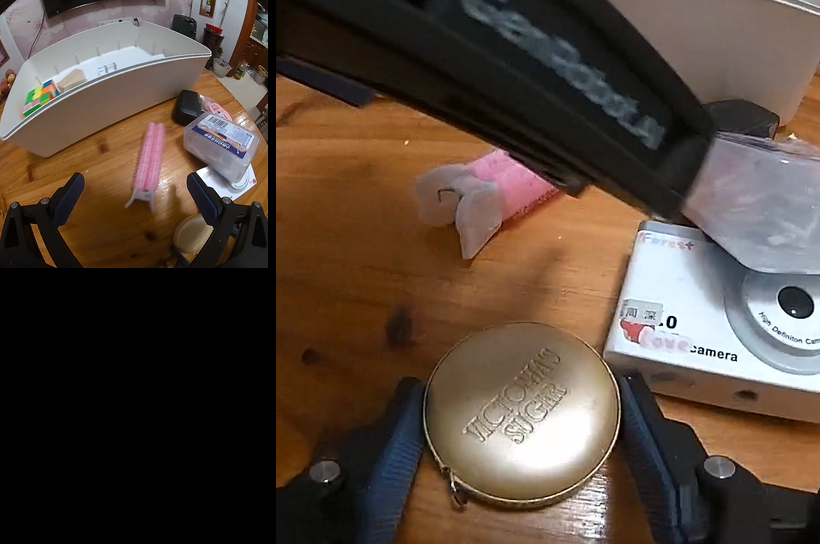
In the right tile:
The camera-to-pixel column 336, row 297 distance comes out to 6 inches.
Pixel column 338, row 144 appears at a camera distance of 8 inches.
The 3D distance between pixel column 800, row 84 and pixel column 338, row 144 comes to 10 inches.
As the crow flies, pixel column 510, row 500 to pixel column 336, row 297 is 4 inches.
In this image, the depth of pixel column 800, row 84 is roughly 8 inches.
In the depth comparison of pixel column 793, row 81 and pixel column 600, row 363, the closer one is pixel column 600, row 363.
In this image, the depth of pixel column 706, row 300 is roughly 5 inches.
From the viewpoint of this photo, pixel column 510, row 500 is 4 inches away.
